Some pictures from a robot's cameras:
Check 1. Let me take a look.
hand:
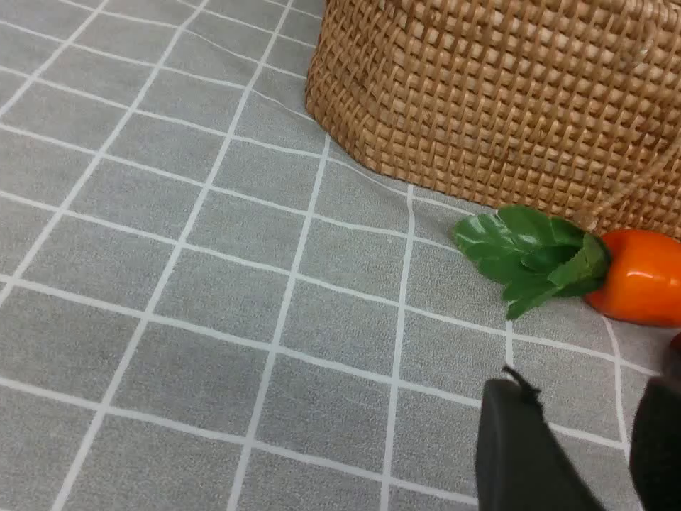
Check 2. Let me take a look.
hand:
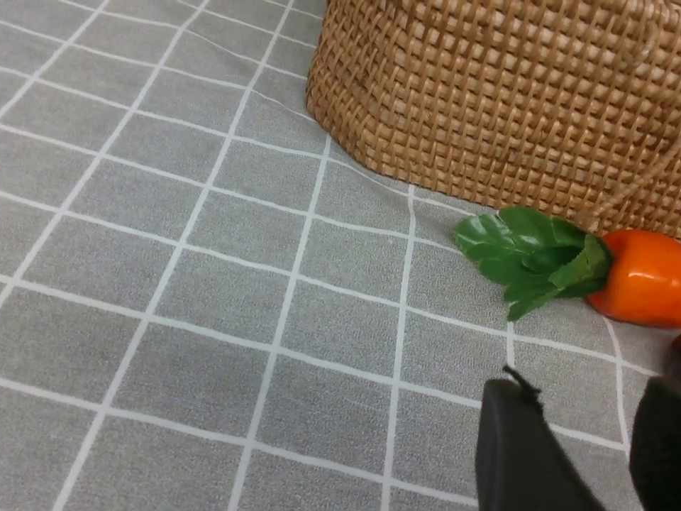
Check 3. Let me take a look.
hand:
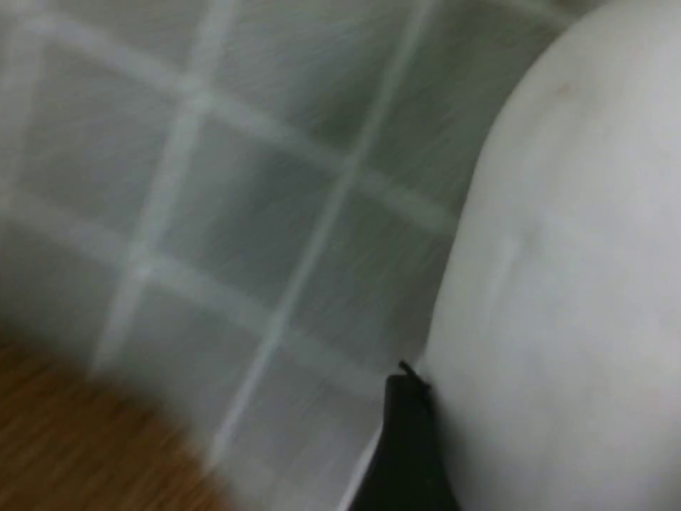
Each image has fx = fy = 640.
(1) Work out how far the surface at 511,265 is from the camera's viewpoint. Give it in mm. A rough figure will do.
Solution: ~97 mm
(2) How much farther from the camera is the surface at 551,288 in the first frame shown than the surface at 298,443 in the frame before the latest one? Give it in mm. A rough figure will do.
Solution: 74 mm
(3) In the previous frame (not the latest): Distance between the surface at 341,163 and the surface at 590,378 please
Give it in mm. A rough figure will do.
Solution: ~157 mm
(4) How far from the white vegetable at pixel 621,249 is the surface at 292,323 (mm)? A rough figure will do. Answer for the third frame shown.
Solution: ~101 mm
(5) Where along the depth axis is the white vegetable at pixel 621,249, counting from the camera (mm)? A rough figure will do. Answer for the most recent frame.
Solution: ~89 mm
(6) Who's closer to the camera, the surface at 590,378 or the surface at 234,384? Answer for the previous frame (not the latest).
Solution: the surface at 234,384
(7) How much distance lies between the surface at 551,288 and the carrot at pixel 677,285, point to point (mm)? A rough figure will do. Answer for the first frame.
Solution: ~56 mm
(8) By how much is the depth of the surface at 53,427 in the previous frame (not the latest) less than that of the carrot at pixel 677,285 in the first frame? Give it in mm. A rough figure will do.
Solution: 91 mm
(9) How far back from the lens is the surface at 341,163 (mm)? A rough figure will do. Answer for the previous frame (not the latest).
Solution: ~333 mm
